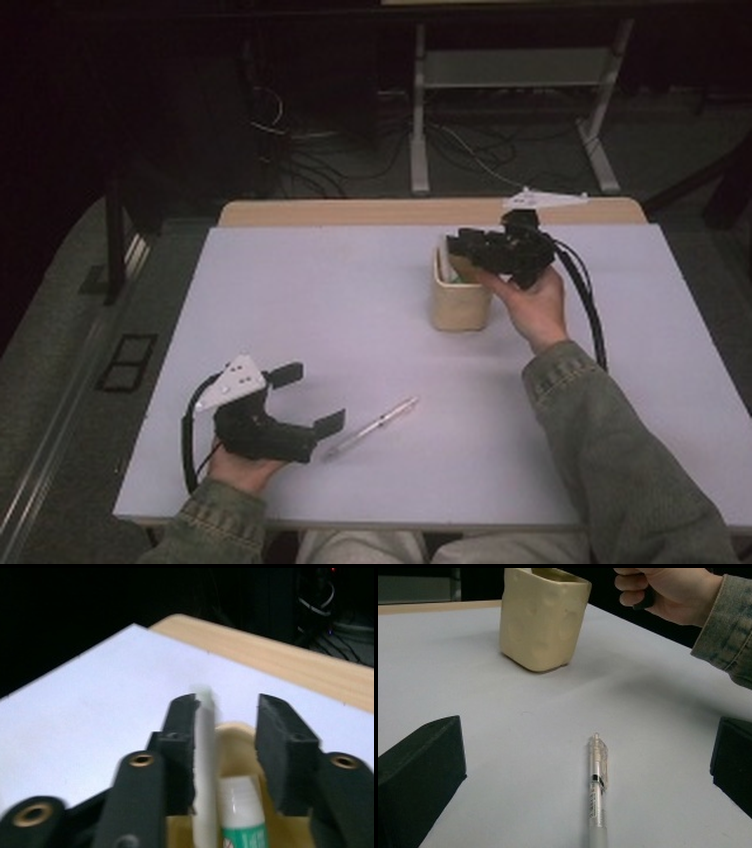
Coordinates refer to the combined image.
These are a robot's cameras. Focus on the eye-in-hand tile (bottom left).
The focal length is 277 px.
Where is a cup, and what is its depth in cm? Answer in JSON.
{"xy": [239, 734], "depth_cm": 14.4}
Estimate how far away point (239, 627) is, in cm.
148.0
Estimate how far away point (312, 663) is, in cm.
36.5
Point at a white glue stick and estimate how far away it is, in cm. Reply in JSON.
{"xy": [241, 810], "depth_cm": 14.6}
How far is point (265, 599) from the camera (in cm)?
128.6
